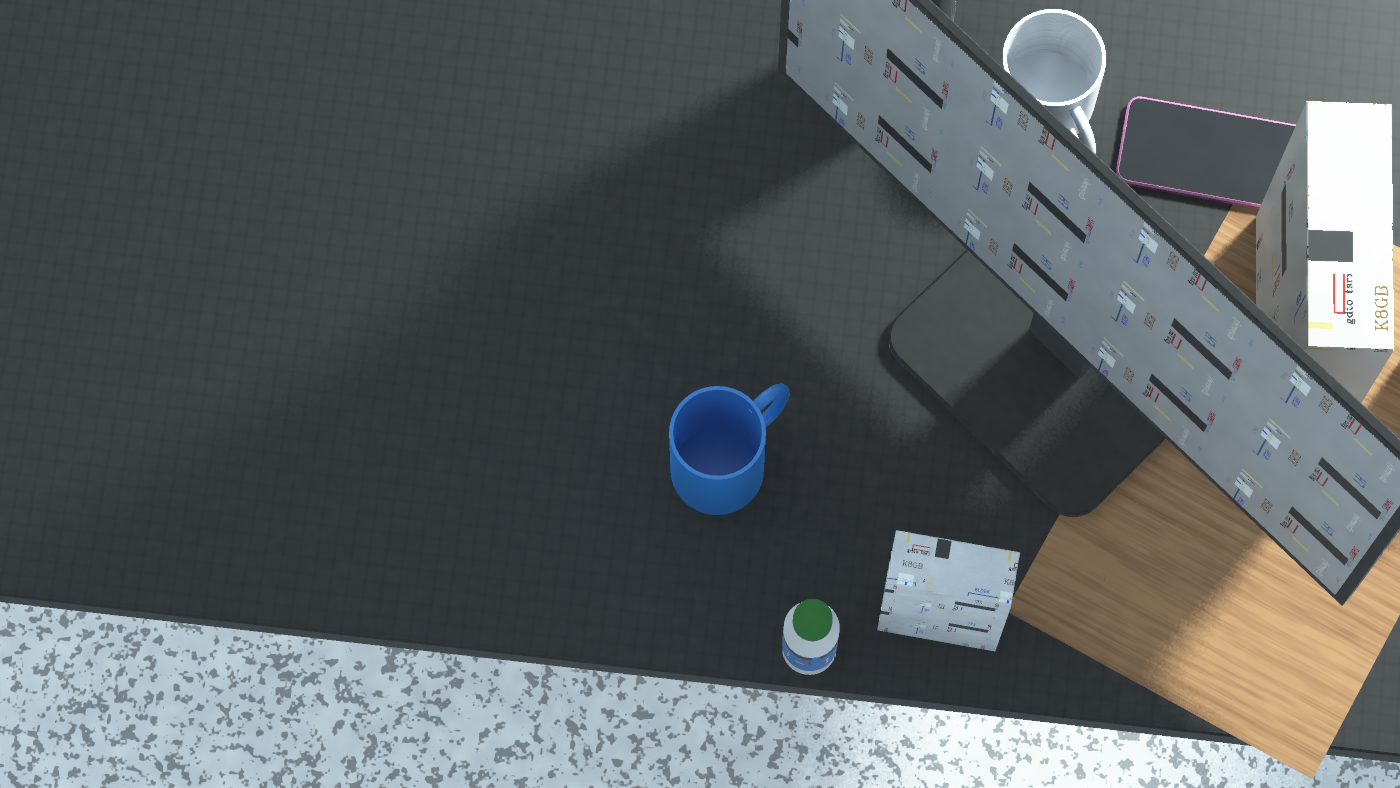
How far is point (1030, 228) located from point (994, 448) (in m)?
0.268

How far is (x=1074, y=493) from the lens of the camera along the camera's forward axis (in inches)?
118.78

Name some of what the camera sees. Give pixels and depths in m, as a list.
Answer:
- monitor [1086, 301]: 2.840 m

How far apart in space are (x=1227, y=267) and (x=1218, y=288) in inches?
19.44

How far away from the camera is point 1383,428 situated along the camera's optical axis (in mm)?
2556

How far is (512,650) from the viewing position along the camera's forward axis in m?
2.995

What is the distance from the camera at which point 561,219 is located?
309.0 cm

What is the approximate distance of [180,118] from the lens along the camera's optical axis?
3114 mm

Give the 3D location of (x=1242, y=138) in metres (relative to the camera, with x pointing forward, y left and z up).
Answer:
(3.098, -0.438, 0.206)

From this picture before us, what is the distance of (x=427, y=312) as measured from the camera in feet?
10.069

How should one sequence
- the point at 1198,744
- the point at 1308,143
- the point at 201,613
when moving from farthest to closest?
the point at 1198,744, the point at 201,613, the point at 1308,143

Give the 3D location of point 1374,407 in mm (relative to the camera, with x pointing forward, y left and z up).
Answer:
(3046, -535, -11)

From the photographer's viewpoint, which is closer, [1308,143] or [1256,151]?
[1308,143]

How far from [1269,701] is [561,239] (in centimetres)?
67.0

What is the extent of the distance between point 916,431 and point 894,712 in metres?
0.838

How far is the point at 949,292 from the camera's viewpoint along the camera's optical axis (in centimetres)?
306.2

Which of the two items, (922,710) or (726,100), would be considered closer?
(726,100)

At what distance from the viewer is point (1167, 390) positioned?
9.340 ft
